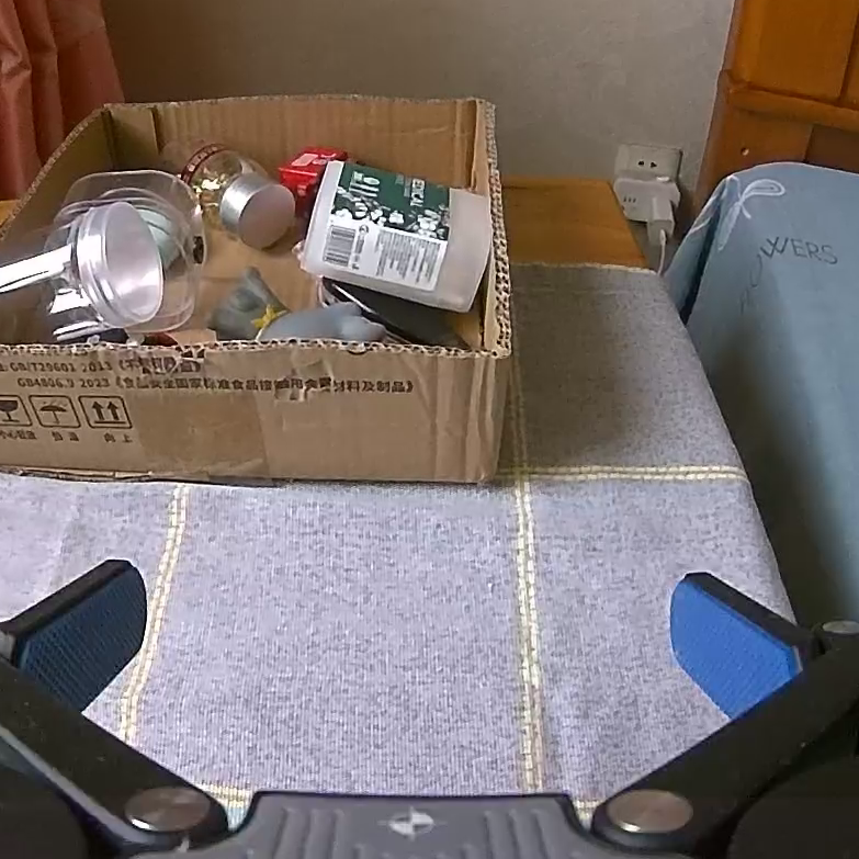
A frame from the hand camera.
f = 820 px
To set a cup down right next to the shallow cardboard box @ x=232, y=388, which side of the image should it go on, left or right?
Left.

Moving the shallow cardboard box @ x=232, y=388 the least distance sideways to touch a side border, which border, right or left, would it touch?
Left.

